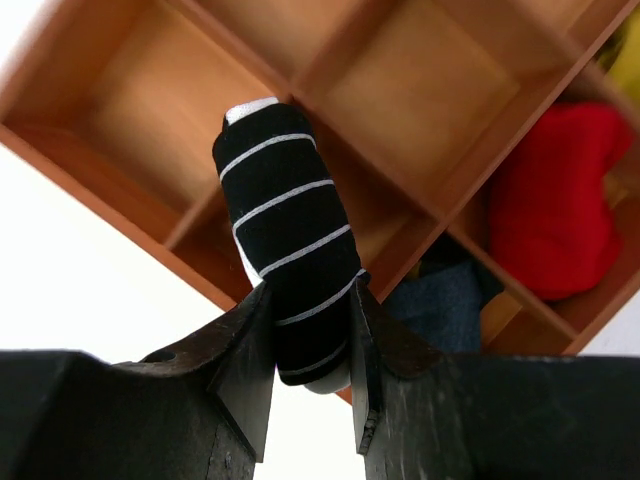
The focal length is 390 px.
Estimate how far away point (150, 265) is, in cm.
20.9
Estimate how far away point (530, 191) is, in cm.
17.6
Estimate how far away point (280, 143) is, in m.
0.129
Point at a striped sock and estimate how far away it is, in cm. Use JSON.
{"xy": [292, 230], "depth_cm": 12.5}
